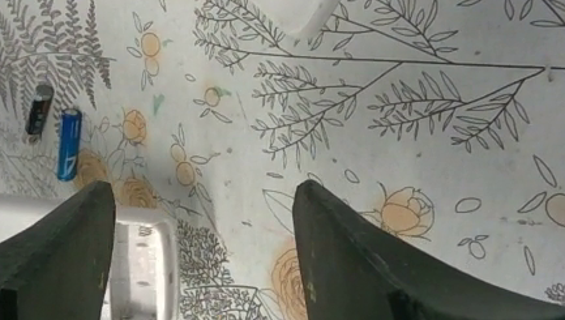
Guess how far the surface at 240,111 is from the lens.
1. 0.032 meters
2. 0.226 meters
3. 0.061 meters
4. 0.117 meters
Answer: 2
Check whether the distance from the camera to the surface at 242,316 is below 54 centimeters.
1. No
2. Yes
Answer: 2
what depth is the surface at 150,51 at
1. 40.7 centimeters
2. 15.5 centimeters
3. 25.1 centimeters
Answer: 3
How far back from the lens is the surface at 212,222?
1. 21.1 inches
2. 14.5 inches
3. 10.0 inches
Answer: 3
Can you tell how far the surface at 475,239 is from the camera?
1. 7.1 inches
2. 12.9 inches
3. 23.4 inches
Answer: 1
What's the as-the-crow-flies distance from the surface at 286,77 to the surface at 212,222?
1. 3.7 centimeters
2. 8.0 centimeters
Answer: 2
